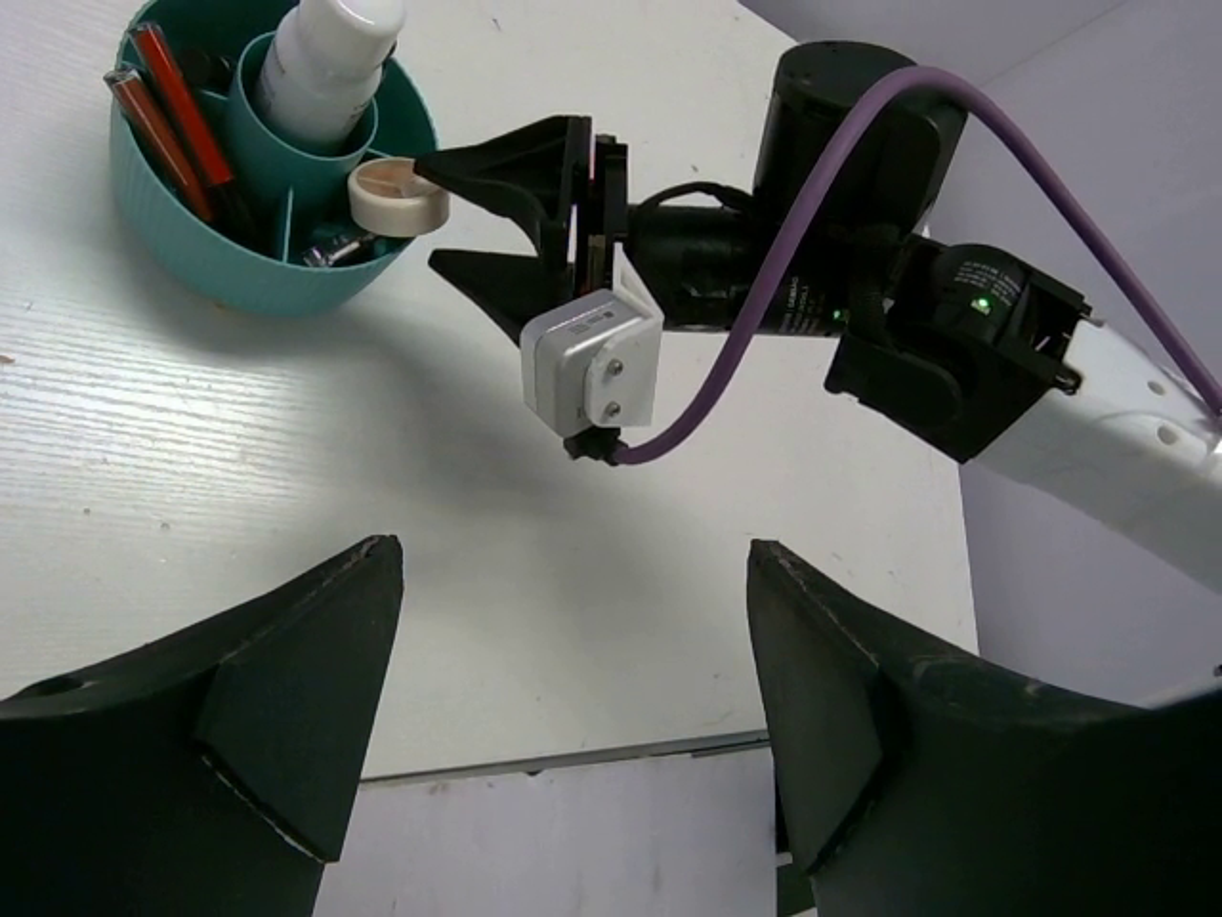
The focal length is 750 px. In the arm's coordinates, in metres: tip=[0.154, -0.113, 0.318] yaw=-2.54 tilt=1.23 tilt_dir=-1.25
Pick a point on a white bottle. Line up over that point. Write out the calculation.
White bottle: at (319, 77)
Where the gripper would land: (223, 610)
Gap right in the picture ≈ -0.020 m, after correcting for the viewing angle (in raw pixels, the point is right of the landing spot)
Gap up in the picture ≈ 0.210 m
Picture right, in the arm's axes = (cos(yaw), sin(yaw)) = (cos(-2.54), sin(-2.54)) = (-0.824, -0.566)
Picture up, in the arm's axes = (-sin(yaw), cos(yaw)) = (0.566, -0.824)
Move = gap right × picture right + gap up × picture up = -0.020 × (-0.824, -0.566) + 0.210 × (0.566, -0.824) = (0.135, -0.162) m
New position = tip + move = (0.154, -0.113) + (0.135, -0.162) = (0.289, -0.275) m
Length of the move = √(0.135² + (-0.162)²) = 0.211 m
Lined up before the move (within 0.02 m)? 0.211 ≥ 0.02, so no
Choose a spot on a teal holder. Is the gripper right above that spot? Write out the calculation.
Teal holder: at (294, 186)
Where the gripper would land: (223, 610)
Gap right in the picture ≈ -0.012 m, after correcting for the viewing angle (in raw pixels, the point is right of the landing spot)
Gap up in the picture ≈ 0.193 m
Picture right, in the arm's axes = (cos(yaw), sin(yaw)) = (cos(-2.54), sin(-2.54)) = (-0.824, -0.566)
Picture up, in the arm's axes = (-sin(yaw), cos(yaw)) = (0.566, -0.824)
Move = gap right × picture right + gap up × picture up = -0.012 × (-0.824, -0.566) + 0.193 × (0.566, -0.824) = (0.119, -0.152) m
New position = tip + move = (0.154, -0.113) + (0.119, -0.152) = (0.273, -0.265) m
Length of the move = √(0.119² + (-0.152)²) = 0.193 m
Lined up (within 0.02 m)? 0.193 ≥ 0.02, so no
